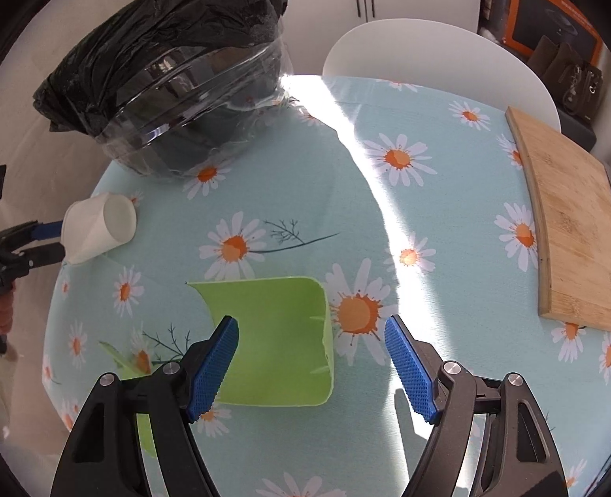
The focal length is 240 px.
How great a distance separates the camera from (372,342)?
14.1 cm

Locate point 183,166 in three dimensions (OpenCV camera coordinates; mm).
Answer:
(-113, -77, 198)

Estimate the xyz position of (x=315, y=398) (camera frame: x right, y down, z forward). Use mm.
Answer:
(6, 94, 132)

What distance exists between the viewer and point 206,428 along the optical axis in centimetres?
13.3

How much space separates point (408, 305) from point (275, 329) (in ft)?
0.287

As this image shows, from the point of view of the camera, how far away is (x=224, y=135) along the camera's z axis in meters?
0.199

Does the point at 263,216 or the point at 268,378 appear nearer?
the point at 268,378

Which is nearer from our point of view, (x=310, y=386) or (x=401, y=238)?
(x=310, y=386)

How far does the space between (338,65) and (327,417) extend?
1.357ft

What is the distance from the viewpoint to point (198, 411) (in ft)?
0.201

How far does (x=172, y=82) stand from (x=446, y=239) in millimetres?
225

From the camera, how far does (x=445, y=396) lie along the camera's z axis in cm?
6.0

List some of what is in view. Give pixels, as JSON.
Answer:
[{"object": "wooden cutting board", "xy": [566, 232]}, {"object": "cup", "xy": [99, 226]}, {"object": "white chair", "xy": [440, 54]}]

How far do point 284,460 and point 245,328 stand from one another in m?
0.100

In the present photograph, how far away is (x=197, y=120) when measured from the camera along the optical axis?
0.164 metres

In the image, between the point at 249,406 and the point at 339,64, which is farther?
the point at 339,64

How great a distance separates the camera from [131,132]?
140 millimetres

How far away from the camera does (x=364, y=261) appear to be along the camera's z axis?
0.162m
